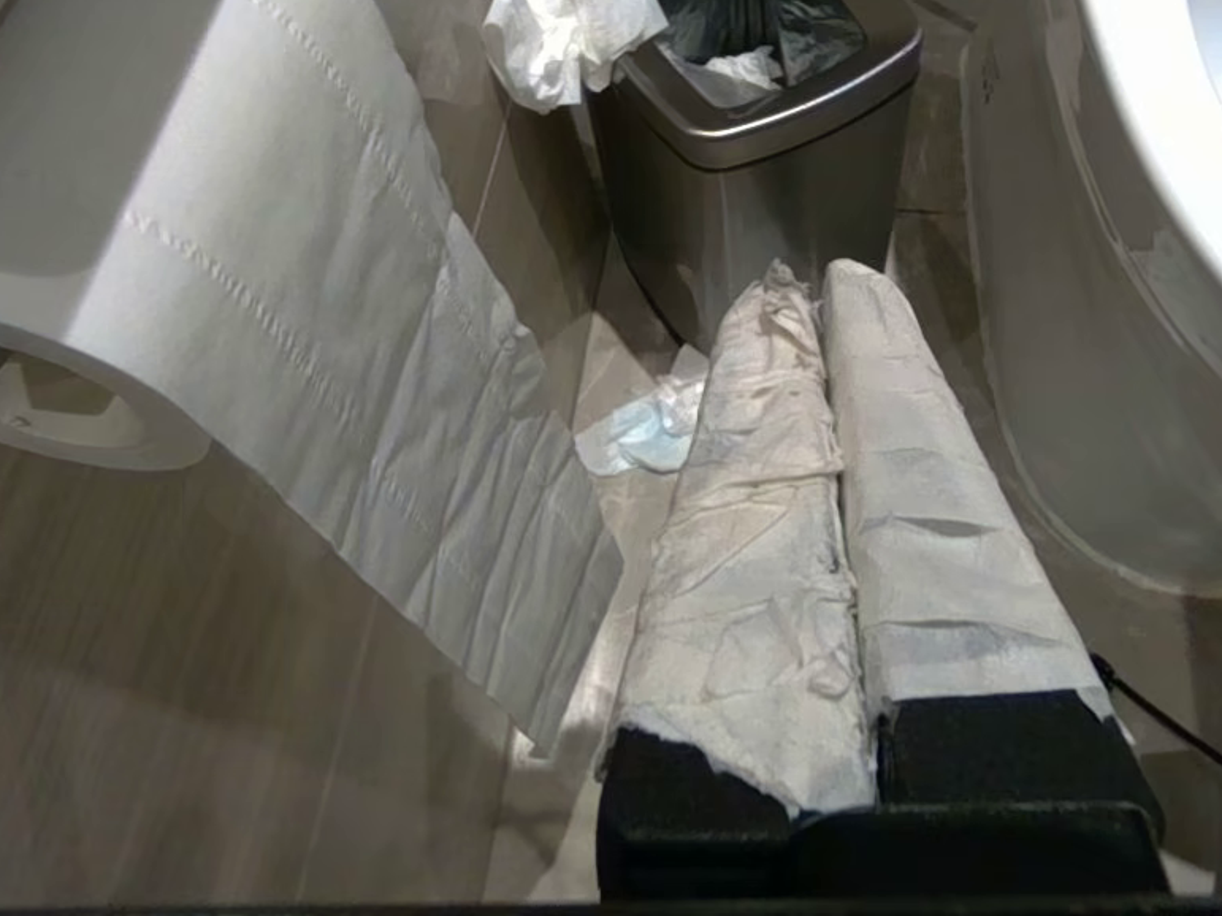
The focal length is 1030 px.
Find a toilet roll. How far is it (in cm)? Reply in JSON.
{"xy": [129, 173], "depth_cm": 17.6}
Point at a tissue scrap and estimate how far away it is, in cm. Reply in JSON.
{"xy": [652, 427], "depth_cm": 85.7}
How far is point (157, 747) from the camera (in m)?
0.348
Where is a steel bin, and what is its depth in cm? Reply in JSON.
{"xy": [747, 173], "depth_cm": 64.3}
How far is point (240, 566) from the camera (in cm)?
38.7
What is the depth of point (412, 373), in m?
0.266
